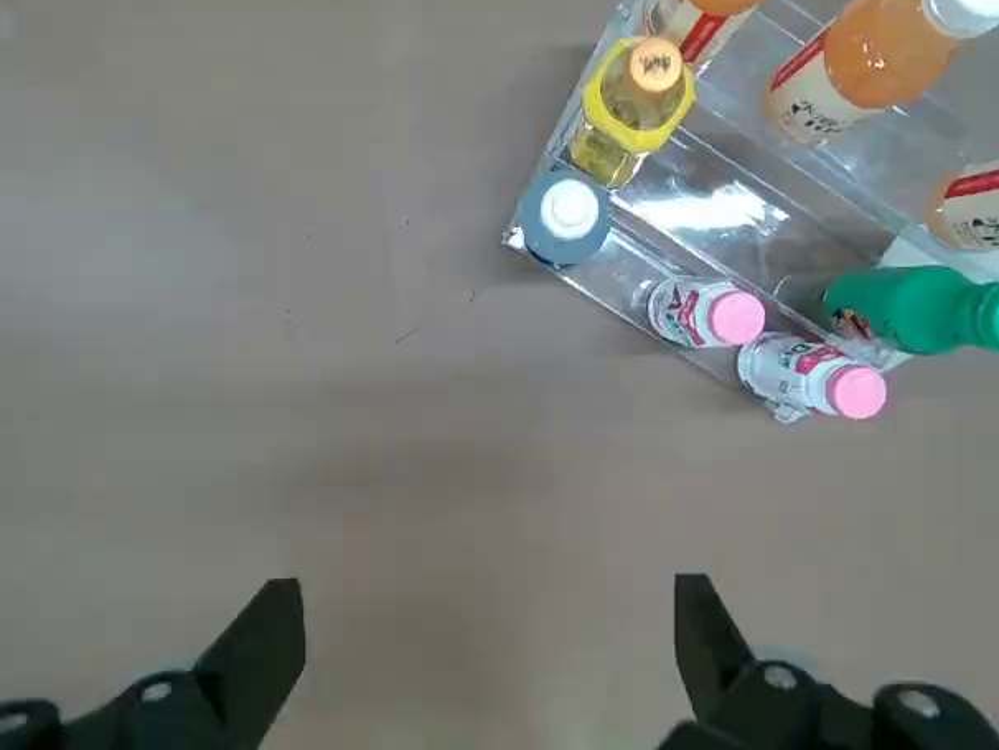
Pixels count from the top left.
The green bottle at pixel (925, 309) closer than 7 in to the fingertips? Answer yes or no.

no

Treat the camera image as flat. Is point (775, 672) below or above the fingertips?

below

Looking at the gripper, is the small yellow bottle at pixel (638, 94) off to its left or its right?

right

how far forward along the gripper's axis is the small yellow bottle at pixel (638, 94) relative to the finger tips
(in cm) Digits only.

21.7

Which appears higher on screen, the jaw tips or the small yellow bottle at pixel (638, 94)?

the small yellow bottle at pixel (638, 94)

